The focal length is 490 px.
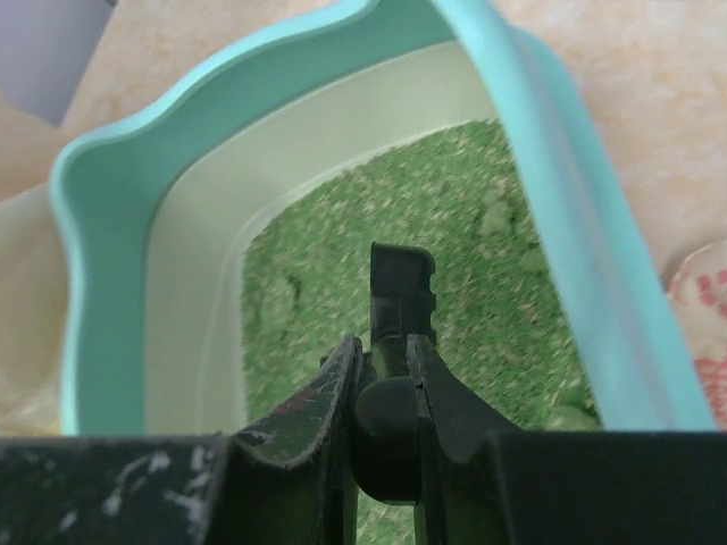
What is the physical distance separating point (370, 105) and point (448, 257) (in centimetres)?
12.3

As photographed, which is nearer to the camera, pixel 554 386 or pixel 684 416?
pixel 684 416

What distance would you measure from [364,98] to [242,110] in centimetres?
8.3

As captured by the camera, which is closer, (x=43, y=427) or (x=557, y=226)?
(x=557, y=226)

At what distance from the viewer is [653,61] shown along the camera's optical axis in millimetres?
331

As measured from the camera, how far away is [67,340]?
287 mm

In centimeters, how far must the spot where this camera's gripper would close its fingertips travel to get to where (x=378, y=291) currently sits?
4.9

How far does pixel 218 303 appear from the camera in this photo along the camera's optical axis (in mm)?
430

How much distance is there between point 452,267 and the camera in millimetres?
346

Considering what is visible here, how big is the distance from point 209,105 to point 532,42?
7.67 inches

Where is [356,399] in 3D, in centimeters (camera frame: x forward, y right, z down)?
(10.1, -0.1, 2.6)

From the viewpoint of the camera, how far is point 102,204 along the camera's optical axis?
0.325 metres

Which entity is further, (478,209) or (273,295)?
(273,295)

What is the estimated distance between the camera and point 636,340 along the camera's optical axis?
157 mm

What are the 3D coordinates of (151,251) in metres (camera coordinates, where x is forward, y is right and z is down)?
(0.404, -0.168, -0.017)

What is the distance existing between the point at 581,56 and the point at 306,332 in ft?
0.982

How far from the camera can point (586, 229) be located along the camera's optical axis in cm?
16.6

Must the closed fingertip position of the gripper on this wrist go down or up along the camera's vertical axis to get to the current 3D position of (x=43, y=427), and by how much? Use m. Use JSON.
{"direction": "down", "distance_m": 0.076}

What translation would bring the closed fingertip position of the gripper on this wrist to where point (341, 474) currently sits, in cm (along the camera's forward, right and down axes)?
(-6.9, -1.2, 1.1)

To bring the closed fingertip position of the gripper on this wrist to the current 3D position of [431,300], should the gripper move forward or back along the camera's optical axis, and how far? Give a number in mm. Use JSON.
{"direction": "forward", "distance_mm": 49}

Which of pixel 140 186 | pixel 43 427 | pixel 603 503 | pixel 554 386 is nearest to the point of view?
pixel 603 503

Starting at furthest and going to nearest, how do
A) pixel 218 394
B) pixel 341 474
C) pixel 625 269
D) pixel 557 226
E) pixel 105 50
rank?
pixel 105 50 → pixel 218 394 → pixel 625 269 → pixel 557 226 → pixel 341 474

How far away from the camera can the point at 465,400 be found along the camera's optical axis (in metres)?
0.092

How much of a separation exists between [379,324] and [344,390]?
0.089 metres

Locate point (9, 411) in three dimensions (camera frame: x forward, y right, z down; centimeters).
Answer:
(30.3, -20.7, 8.2)

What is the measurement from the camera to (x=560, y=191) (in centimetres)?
16.8

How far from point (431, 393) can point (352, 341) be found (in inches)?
1.77
